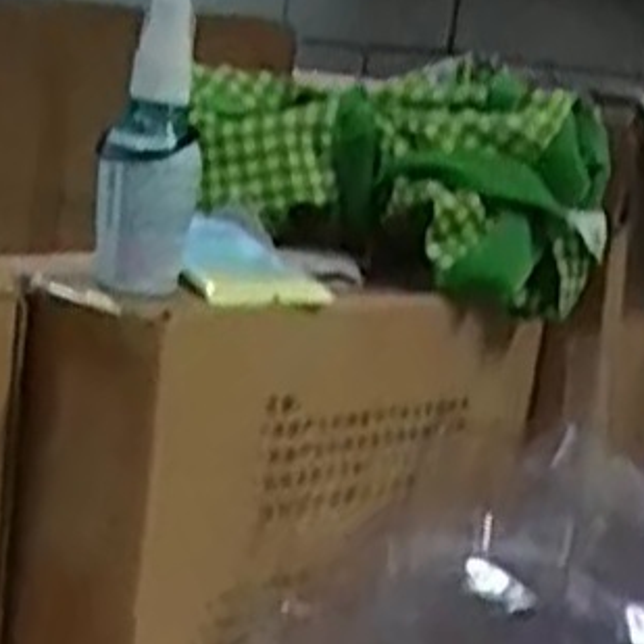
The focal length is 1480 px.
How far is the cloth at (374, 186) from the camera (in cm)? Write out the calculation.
Endpoints: (191, 93), (608, 224)
Actual size: about 20.9 cm
Size in the image = sqrt((608 - 191)^2 + (224 - 93)^2) = 437 px
Distance from the camera = focal length * actual size / size in the image = 1480 * 20.9 / 437 = 70.8 cm
